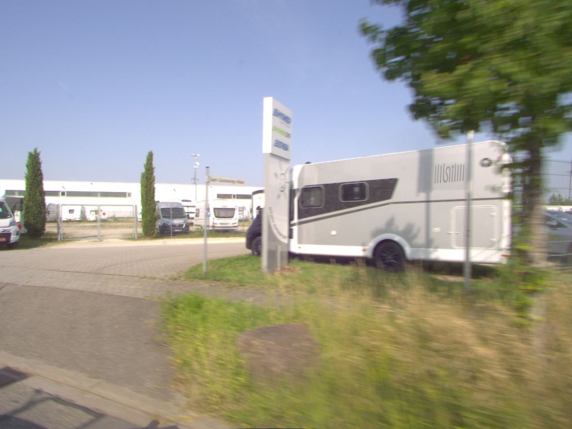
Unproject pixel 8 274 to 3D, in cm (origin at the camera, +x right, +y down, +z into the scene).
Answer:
(-690, 144, 843)

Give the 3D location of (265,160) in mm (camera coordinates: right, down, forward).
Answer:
(-463, -1182, 8029)

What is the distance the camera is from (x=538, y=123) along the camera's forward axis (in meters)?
2.71

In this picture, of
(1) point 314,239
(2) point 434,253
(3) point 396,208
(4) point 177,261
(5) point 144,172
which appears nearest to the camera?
(2) point 434,253

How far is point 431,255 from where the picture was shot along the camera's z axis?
792 centimetres

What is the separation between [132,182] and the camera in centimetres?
7864

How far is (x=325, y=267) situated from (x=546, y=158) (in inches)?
263

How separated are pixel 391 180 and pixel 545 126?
621 centimetres

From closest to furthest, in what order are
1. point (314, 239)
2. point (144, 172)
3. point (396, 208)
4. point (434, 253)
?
point (434, 253), point (396, 208), point (314, 239), point (144, 172)

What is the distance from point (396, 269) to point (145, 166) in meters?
17.9

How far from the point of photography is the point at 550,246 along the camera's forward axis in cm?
275

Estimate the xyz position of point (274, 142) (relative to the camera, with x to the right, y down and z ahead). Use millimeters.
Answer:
(-266, -1604, 8195)

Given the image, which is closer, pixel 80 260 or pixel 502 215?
pixel 502 215

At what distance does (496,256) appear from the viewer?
722 cm

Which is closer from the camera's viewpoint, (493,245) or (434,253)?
(493,245)

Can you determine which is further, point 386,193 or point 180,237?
point 180,237

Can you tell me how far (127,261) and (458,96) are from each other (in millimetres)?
10537

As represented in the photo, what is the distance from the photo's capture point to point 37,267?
9310 mm

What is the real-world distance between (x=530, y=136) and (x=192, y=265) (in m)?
8.41

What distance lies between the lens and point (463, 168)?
24.9ft

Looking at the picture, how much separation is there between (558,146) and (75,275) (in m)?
9.18

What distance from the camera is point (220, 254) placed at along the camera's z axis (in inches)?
481

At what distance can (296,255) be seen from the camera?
1224cm
